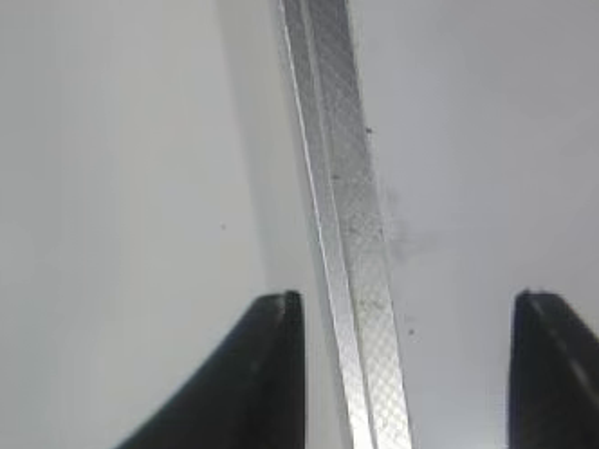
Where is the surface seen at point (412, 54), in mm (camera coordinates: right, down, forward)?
(33, -50, 255)

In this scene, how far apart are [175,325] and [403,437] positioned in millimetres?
83

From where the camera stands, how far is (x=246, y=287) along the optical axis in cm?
28.1

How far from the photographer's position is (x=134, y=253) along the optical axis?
0.28 meters

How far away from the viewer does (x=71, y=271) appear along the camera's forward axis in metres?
0.28

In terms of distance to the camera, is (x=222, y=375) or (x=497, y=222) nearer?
(x=222, y=375)

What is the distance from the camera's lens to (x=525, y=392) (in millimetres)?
108

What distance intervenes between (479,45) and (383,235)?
0.214 feet

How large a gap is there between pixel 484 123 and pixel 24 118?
133 mm

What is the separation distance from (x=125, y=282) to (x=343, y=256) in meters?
0.07

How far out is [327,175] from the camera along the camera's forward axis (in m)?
0.27

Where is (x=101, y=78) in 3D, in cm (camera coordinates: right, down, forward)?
(-5.6, -4.2, 25.6)

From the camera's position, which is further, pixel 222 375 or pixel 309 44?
pixel 309 44

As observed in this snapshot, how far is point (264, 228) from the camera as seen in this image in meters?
0.27

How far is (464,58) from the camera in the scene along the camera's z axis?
0.26 metres

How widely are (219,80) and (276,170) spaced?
0.03 metres

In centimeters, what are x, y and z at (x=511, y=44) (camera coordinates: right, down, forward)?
(6.3, -5.3, 25.5)

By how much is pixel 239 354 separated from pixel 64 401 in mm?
202

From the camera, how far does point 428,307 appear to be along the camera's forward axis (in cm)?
28.4

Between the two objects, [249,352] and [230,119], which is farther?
[230,119]

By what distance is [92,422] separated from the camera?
0.960 feet
